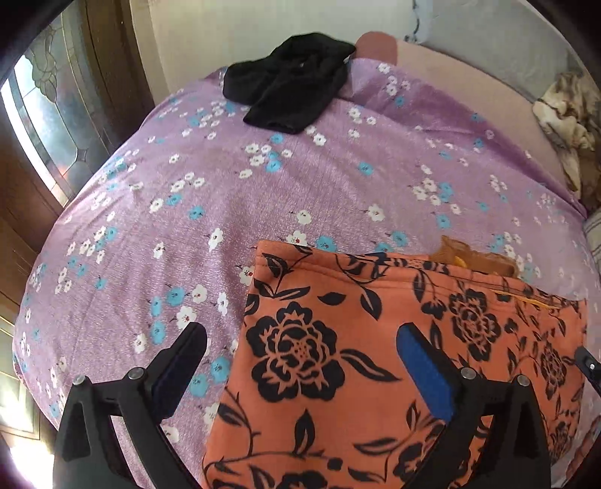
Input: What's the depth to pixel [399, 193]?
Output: 285mm.
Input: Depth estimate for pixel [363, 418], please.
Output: 125mm.
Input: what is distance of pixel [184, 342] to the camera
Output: 87mm.
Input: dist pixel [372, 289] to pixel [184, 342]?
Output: 153mm.
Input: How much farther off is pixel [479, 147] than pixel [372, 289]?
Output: 169mm.
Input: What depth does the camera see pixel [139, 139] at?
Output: 391mm.
